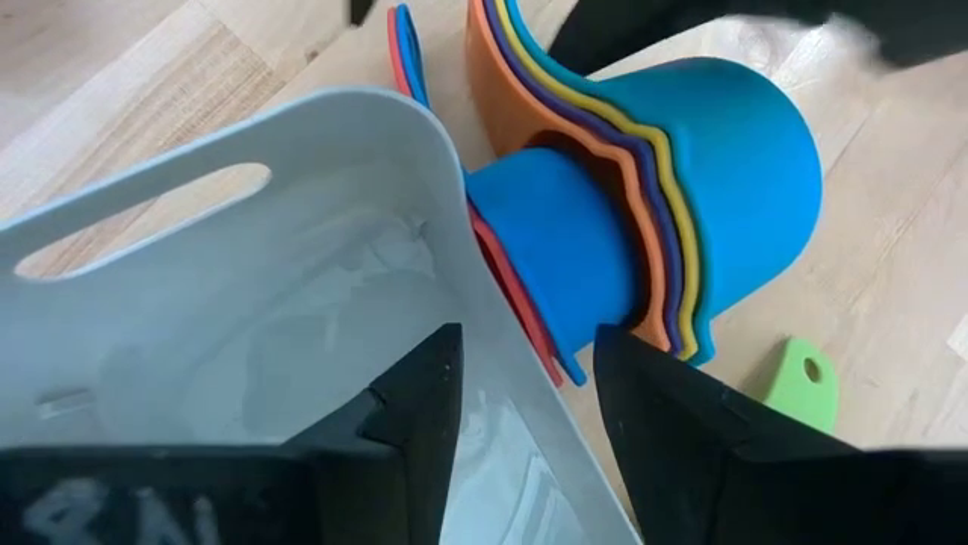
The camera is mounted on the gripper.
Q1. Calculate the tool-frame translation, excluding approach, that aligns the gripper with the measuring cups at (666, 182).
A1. Right by 1.2 inches and up by 1.4 inches.

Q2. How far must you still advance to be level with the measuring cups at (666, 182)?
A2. About 0.7 inches.

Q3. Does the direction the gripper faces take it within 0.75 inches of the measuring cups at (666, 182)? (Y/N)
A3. N.

